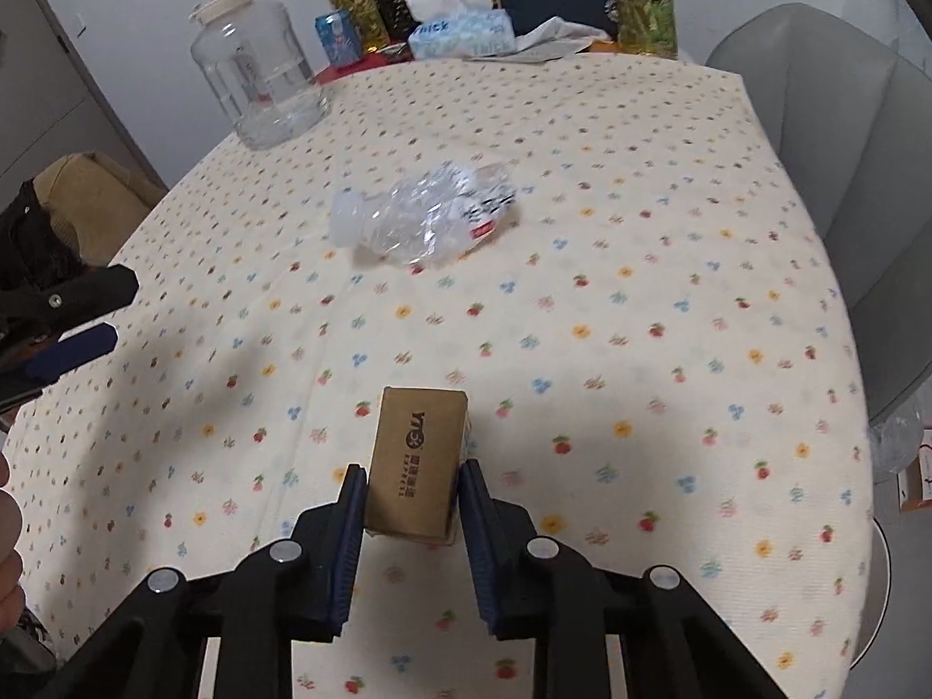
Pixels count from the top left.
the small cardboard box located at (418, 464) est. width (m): 0.025
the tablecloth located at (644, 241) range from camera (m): 0.195
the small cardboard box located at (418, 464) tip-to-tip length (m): 0.044
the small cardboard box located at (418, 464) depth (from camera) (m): 0.114
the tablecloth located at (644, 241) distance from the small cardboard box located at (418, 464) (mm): 180
